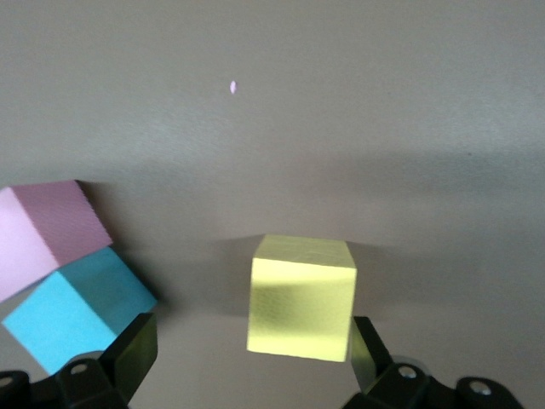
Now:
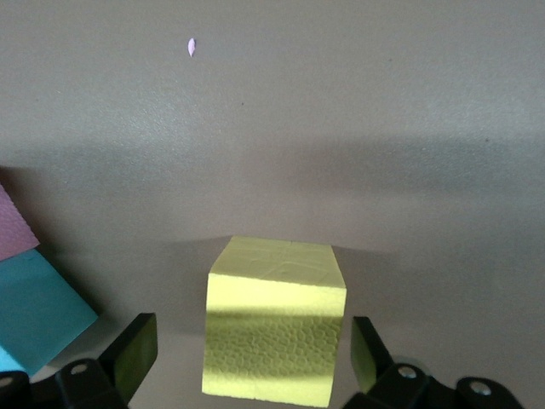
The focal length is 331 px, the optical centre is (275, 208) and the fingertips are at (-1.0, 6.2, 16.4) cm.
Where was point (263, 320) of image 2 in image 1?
[294, 293]
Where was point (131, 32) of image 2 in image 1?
[186, 77]
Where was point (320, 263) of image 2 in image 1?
[336, 252]
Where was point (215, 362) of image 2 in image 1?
[258, 326]
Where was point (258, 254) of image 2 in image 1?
[288, 246]
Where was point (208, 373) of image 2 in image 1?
[252, 335]
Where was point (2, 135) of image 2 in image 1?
[86, 157]
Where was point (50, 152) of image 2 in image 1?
[122, 169]
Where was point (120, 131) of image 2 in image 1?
[177, 153]
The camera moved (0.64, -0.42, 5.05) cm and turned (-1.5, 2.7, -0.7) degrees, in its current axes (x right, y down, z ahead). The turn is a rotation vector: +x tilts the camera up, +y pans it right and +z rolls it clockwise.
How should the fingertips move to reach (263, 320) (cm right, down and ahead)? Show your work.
Match in image 1: (294, 293)
Lens distortion: small
With the camera's turn undone = (294, 293) rotated by (1.5, -2.7, 0.7) degrees = (277, 284)
Parallax in y = 284 - 320 = -36 px
Pixels from centre = 284 - 208 = 76 px
Depth = (focal length × move down - pixels from centre × move ahead) / parallax = (331 × (-0.42) - 76 × 5.05) / (-36) = (-139.02 - 383.8) / (-36) = -522.82 / (-36) = 14.5 cm
Right of the camera = (x - centre x) × depth / focal length = (263 - 275) × 14.5 / 331 = -0.5 cm
Down from the camera = (y - centre y) × depth / focal length = (320 - 208) × 14.5 / 331 = 4.9 cm
From the fingertips = (right, down, depth) - fingertips = (-0.5, 4.9, 14.5) - (-1.0, 6.2, 16.4) = (0.5, -1.3, -1.9) cm
Is that point where the fingertips would close? maybe
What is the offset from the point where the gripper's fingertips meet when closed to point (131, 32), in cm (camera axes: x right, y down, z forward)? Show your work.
Match in image 1: (186, 77)
Lens distortion: small
With the camera's turn undone = (186, 77) rotated by (1.5, -2.7, 0.7) degrees = (170, 64)
Parallax in x = 170 - 131 = 39 px
Pixels from centre = 170 - 275 = -105 px
Depth = (focal length × move right - pixels from centre × move ahead) / parallax = (331 × 0.64 - (-105) × 5.05) / 39 = (211.84 - (-530.25)) / 39 = 742.09 / 39 = 19.0 cm
Right of the camera = (x - centre x) × depth / focal length = (131 - 275) × 19.0 / 331 = -8.3 cm
Down from the camera = (y - centre y) × depth / focal length = (32 - 208) × 19.0 / 331 = -10.1 cm
From the fingertips = (right, down, depth) - fingertips = (-8.3, -10.1, 19.0) - (-1.0, 6.2, 16.4) = (-7.3, -16.3, 2.6) cm
Is that point where the fingertips would close? no
